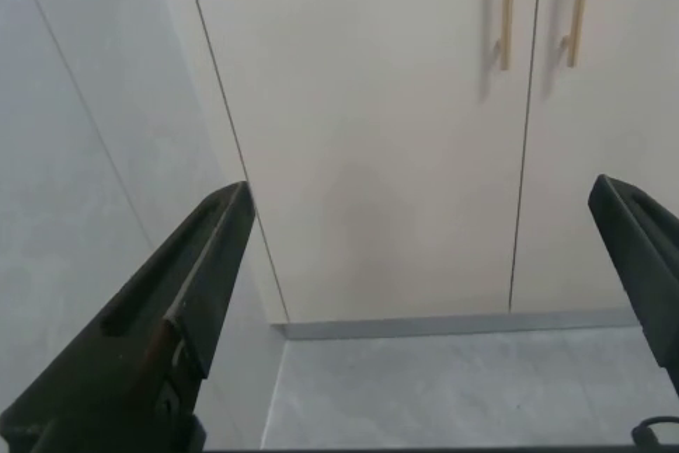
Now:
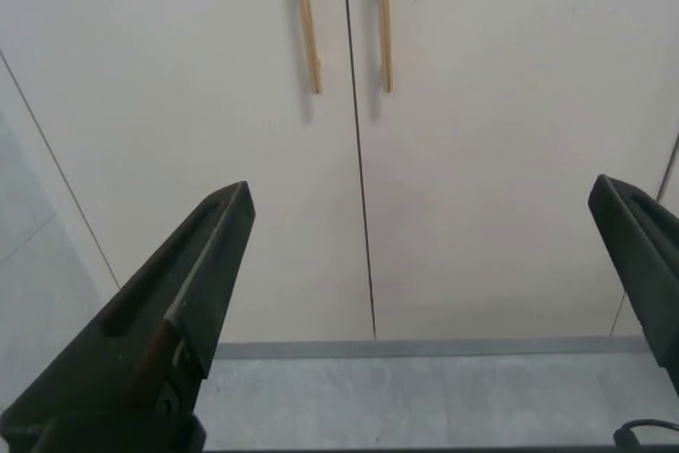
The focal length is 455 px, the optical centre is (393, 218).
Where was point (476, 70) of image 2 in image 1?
[647, 45]
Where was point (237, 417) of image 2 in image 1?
[377, 391]
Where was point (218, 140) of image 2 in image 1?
[396, 118]
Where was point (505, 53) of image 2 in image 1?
[677, 29]
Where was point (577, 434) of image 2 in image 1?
out of view
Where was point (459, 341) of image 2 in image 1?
[583, 313]
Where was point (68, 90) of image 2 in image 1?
[264, 73]
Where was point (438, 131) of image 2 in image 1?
[603, 104]
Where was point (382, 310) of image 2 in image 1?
[519, 283]
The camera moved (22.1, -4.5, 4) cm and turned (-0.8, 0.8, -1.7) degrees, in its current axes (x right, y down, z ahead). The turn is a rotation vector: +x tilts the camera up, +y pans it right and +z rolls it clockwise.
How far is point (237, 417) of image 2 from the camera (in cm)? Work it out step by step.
Same point in image 1: (377, 391)
Lens distortion: small
Without the rotation = (377, 391) rotated by (0.8, -0.8, 1.7) degrees = (366, 383)
Disparity in x = 366 − 237 = 129 px
Pixels from centre = 366 − 393 = -27 px
Depth = (focal length × move right − pixels from centre × move ahead) ÷ disparity = (455 × 22.1 − (-27) × 4) ÷ 129 = (10055.5 − (-108)) ÷ 129 = 10163.5 ÷ 129 = 78.8 cm
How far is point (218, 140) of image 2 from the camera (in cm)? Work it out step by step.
Same point in image 1: (396, 118)
Lens distortion: small
Without the rotation = (396, 118) rotated by (0.8, -0.8, 1.7) degrees = (393, 111)
Disparity in x = 393 − 218 = 175 px
Pixels from centre = 393 − 393 = 0 px
Depth = (focal length × move right − pixels from centre × move ahead) ÷ disparity = (455 × 22.1 − 0 × 4) ÷ 175 = (10055.5 − 0) ÷ 175 = 10055.5 ÷ 175 = 57.5 cm
